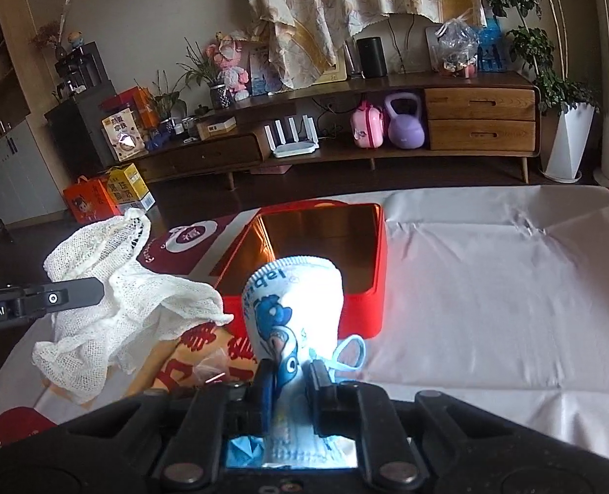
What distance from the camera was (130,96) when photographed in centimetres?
206.3

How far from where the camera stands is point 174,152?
76.47 inches

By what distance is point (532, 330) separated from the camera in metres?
0.316

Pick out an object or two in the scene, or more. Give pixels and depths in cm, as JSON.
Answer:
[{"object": "wooden sideboard", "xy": [477, 115], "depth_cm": 135.9}, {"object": "tabletop", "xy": [497, 292], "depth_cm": 37.2}, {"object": "purple kettlebell", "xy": [406, 123], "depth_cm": 151.3}]

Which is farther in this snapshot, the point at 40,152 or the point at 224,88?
the point at 40,152

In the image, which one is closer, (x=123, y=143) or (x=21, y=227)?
(x=123, y=143)

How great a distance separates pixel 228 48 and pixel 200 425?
2048 millimetres

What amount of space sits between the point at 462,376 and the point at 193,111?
2.216 meters

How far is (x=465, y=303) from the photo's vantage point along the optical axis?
0.373 meters

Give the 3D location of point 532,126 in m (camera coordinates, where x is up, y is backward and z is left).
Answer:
(0.541, -1.284, -0.973)

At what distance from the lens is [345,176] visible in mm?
1834

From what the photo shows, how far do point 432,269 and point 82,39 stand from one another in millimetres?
2664

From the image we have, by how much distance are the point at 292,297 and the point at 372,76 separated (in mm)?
1766

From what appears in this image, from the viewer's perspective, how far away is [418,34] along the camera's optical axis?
1.523 m

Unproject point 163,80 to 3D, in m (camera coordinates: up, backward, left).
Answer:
(1.080, -2.033, 0.877)

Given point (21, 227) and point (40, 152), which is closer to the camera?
point (40, 152)

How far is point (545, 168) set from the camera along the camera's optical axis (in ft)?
4.687

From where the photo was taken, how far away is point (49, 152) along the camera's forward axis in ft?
7.581
